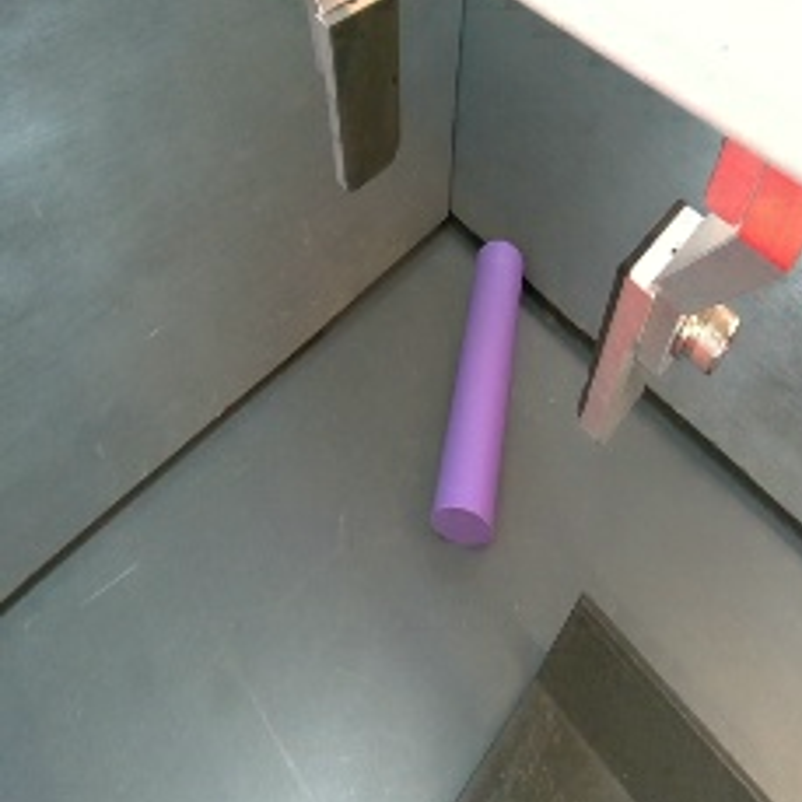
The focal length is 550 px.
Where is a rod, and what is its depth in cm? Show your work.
Pixel: (481, 390)
Edge pixels: (456, 390), (508, 396)
Apparent size = sqrt((508 - 456)^2 + (396 - 390)^2) = 52 px
Physical size ≈ 3.0 cm
Depth = focal length * physical size / apparent size = 550 * 3.0 / 52 = 31.7 cm
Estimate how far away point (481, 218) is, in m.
0.396
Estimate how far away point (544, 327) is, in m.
0.372
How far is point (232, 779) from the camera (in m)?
0.248
